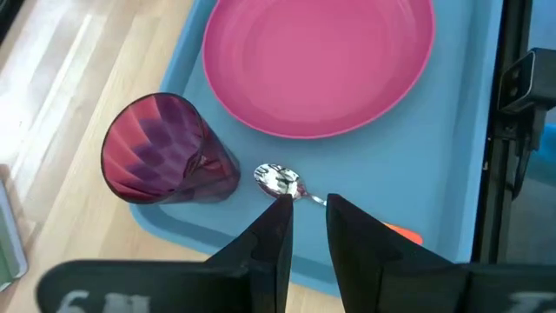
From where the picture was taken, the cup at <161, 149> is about 27.1 cm away.
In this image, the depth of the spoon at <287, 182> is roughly 29.9 cm.
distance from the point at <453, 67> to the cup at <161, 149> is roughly 31.8 cm
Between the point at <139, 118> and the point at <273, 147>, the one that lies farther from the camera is the point at <273, 147>.
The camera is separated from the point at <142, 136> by 24.6 cm.
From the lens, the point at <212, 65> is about 33.9 cm away.
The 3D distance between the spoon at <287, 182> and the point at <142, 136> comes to 14.5 cm.
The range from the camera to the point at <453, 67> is 30.2 cm.
